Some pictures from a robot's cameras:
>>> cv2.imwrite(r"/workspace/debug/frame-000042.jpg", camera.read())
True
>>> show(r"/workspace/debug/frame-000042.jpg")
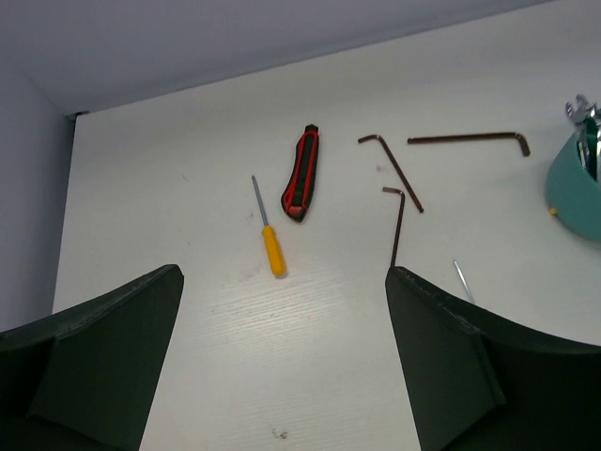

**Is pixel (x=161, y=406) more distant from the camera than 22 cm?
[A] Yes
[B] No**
A

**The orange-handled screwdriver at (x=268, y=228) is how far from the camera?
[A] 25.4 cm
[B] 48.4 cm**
B

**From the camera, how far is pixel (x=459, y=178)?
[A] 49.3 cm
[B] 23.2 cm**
A

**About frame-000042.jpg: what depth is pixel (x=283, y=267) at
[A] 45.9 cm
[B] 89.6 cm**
A

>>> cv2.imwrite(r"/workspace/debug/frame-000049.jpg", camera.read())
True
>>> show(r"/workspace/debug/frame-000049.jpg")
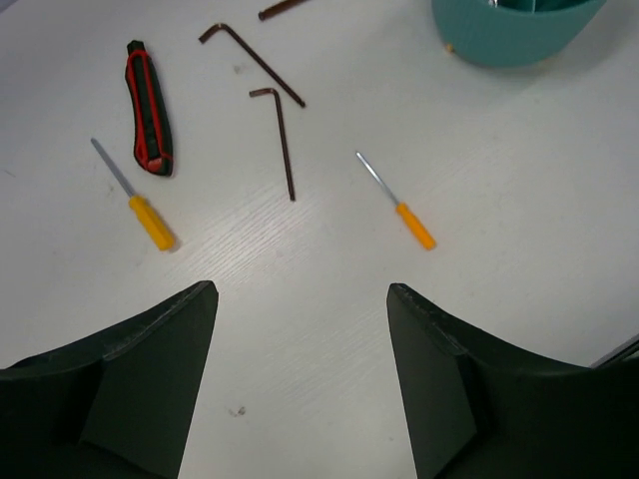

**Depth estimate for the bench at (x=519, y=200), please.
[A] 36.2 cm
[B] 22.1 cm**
A

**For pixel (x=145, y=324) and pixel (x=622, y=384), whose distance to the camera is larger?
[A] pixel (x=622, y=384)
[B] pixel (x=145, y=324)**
B

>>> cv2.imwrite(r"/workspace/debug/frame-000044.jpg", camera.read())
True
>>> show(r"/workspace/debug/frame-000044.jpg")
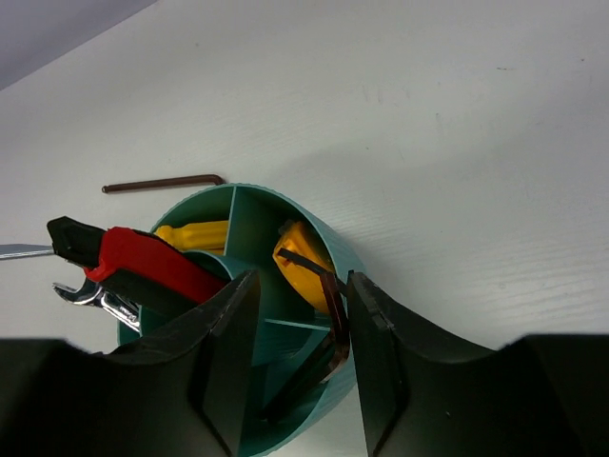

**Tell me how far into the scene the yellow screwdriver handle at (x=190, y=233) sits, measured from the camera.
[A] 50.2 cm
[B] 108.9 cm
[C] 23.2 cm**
C

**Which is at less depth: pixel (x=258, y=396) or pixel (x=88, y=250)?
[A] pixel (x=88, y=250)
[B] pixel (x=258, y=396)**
A

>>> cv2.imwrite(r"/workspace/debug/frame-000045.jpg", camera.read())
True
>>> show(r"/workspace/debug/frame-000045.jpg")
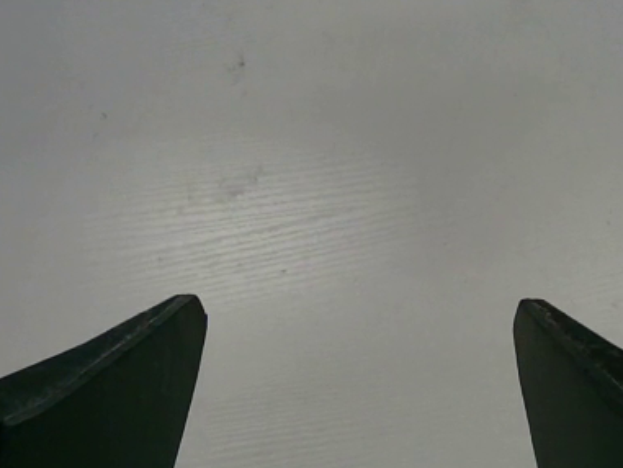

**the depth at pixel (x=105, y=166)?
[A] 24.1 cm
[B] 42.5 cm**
B

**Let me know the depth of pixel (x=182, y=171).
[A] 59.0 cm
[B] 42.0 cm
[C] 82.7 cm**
B

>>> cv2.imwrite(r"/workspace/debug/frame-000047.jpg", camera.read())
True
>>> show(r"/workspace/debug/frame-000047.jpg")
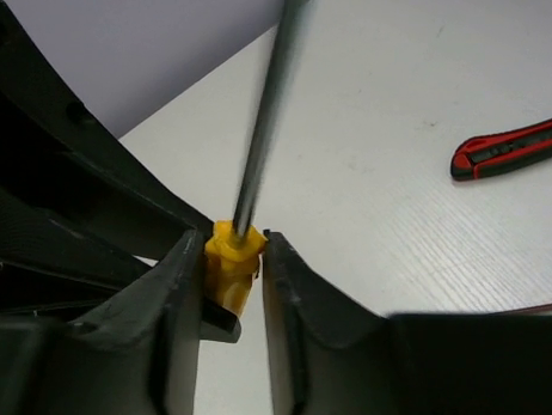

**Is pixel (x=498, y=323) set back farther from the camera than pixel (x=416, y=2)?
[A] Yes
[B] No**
B

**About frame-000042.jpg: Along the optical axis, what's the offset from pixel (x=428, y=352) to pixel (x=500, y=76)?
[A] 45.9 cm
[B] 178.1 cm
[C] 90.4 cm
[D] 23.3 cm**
A

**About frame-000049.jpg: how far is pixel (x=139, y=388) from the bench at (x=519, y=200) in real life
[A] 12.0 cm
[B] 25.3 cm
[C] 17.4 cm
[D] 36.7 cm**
D

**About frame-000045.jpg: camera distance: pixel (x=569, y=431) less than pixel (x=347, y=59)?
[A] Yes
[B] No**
A

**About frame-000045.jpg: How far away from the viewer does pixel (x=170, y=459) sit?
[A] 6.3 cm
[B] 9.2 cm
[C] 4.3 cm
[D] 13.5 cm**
D

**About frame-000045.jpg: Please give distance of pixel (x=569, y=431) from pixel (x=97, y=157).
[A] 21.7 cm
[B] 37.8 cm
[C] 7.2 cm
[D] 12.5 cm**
B

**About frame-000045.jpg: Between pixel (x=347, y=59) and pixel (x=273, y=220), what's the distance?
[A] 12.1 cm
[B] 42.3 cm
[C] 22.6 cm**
A

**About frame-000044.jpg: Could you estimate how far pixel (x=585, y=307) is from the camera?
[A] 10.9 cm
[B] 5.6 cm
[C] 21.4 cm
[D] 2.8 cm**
C

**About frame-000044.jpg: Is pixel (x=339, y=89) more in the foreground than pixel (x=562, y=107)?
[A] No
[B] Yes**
A

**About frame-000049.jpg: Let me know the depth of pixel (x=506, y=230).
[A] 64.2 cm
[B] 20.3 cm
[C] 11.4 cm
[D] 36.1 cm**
D

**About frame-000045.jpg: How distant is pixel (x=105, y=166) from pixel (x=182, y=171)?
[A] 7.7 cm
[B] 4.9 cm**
B

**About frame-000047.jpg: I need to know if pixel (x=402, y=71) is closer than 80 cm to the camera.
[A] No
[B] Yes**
B

